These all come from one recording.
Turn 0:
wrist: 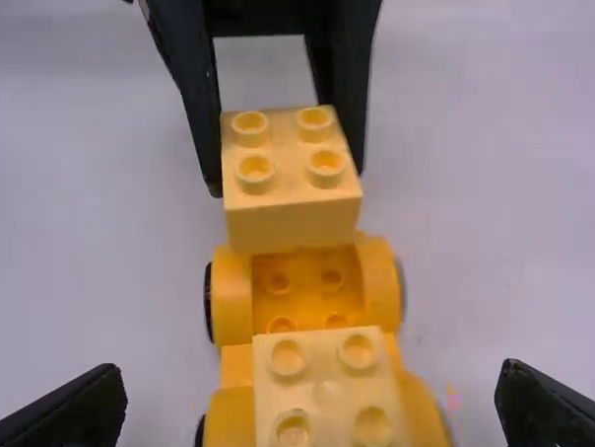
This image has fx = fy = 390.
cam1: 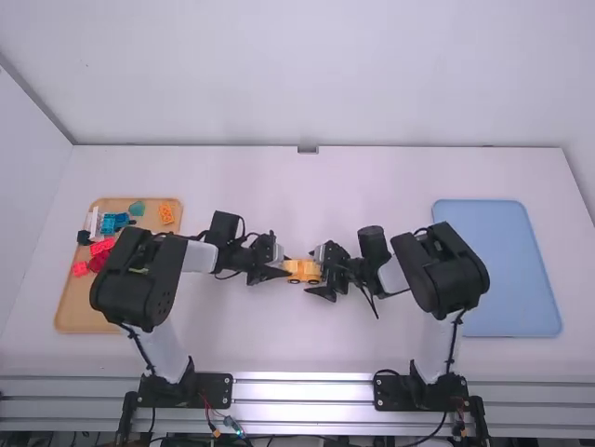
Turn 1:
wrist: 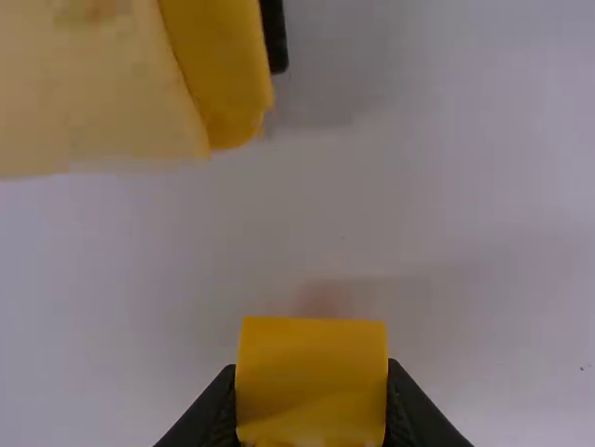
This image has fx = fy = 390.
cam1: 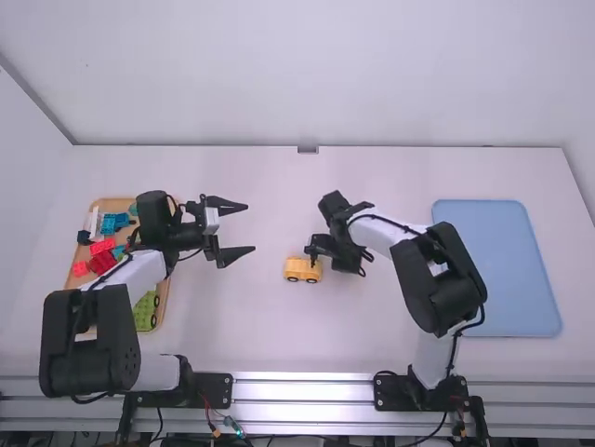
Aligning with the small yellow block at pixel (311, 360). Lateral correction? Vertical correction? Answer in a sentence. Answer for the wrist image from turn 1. You'd go 0.0 inches to the right and 0.6 inches up.
